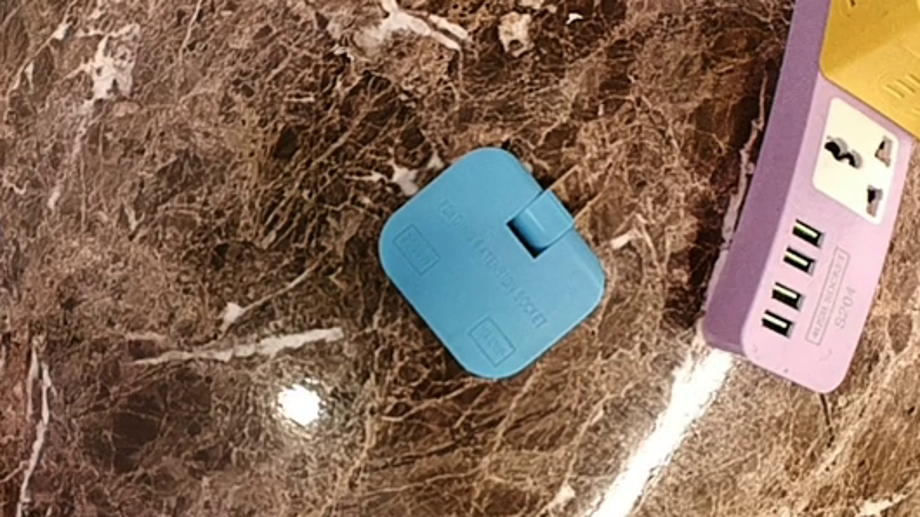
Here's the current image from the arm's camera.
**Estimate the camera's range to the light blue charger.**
Estimated at 186 mm.

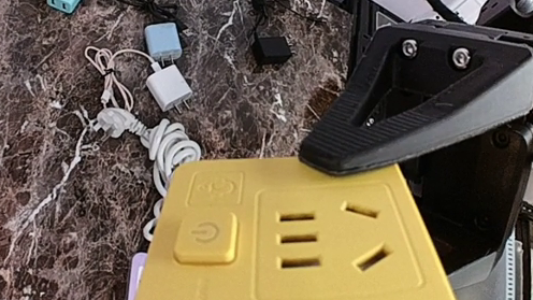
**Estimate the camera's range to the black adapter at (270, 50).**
Estimated at 531 mm.

